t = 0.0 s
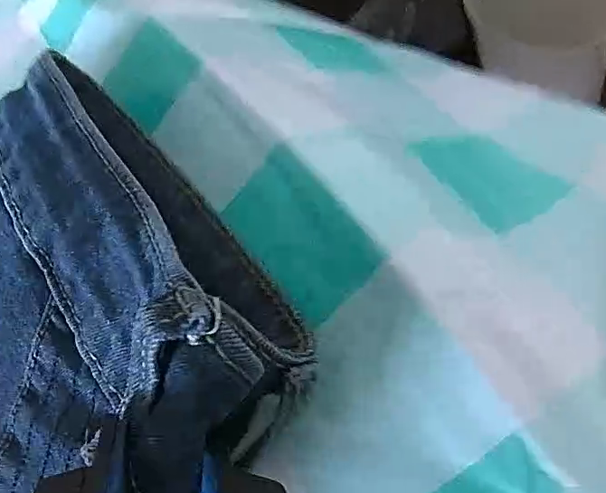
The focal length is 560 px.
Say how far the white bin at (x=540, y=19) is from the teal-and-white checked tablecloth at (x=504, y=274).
approx. 74.8 centimetres
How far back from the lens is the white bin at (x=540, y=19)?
approx. 74.0 centimetres
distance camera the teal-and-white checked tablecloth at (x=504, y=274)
approx. 15.4 centimetres
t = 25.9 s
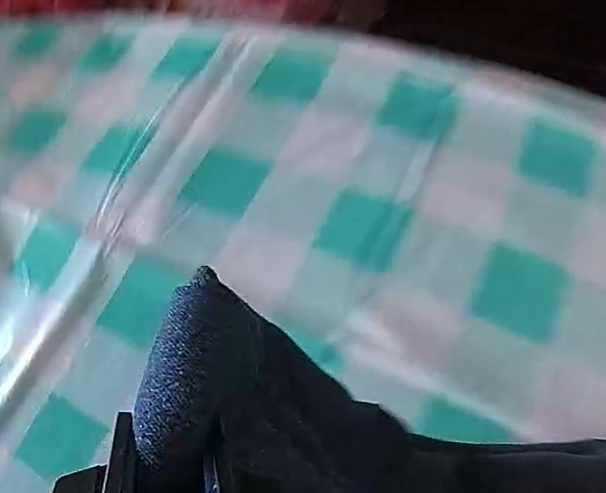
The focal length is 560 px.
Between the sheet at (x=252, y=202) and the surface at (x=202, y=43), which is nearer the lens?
the sheet at (x=252, y=202)
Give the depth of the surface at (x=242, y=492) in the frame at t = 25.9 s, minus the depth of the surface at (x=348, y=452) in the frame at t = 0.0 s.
-4.9 centimetres
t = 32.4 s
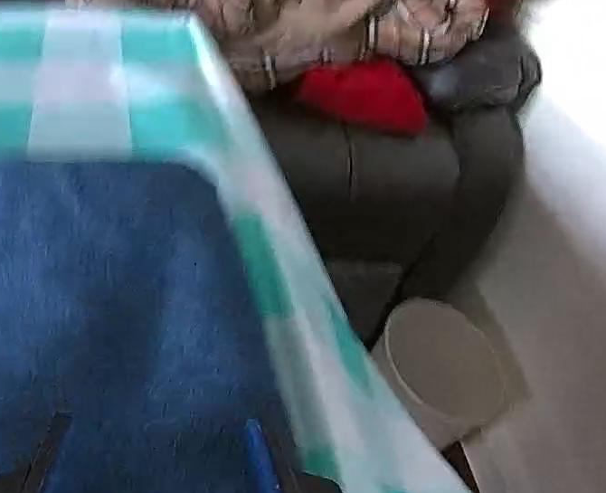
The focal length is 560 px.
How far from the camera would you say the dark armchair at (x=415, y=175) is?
approx. 76.1 centimetres
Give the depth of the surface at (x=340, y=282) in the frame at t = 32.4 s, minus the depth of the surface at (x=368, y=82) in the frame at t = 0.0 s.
59.9 centimetres
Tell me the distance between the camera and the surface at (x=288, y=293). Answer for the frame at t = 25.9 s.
approx. 36.1 centimetres
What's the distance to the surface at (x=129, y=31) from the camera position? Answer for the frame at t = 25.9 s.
approx. 55.4 centimetres
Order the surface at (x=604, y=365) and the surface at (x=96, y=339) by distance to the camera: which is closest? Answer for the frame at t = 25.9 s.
the surface at (x=604, y=365)
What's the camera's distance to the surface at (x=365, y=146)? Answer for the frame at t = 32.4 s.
approx. 72.4 centimetres
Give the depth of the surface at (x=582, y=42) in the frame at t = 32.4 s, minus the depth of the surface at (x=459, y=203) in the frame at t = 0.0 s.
56.1 centimetres
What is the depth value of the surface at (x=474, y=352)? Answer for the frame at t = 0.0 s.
approx. 13.6 centimetres
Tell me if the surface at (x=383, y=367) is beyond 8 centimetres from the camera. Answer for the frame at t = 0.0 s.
yes
